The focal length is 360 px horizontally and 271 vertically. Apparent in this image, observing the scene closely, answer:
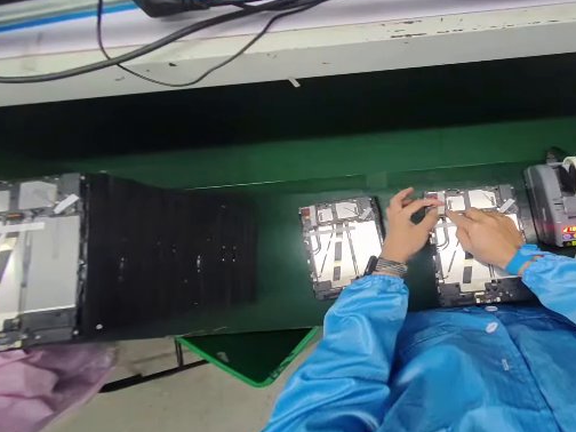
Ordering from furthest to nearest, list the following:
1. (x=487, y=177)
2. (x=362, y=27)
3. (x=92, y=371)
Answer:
(x=92, y=371) > (x=487, y=177) > (x=362, y=27)

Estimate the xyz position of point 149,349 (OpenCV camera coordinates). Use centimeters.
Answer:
(-49.9, 71.0, 183.6)

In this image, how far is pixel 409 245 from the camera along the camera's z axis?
51.1 cm

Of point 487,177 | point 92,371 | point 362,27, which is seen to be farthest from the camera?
point 92,371

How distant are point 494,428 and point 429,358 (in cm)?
17.6

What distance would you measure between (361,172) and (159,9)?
493mm

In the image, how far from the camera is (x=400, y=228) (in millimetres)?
526

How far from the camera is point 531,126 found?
57.6cm

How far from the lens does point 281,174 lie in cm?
85.1

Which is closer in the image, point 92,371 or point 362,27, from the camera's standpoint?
point 362,27

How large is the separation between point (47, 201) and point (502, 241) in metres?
0.549

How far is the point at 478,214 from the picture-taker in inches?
18.32

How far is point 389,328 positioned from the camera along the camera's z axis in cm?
44.9

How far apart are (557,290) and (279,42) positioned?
44.6 cm

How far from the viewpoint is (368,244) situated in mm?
695

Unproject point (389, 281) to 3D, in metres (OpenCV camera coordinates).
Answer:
(0.131, 0.119, 0.481)

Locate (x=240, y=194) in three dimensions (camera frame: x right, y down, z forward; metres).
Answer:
(-0.081, -0.057, 0.788)

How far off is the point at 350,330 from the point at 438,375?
129mm

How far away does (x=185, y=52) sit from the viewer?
0.368m

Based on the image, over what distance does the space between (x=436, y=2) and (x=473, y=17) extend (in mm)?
38

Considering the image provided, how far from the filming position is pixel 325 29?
12.43 inches

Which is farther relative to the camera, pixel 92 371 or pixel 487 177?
pixel 92 371
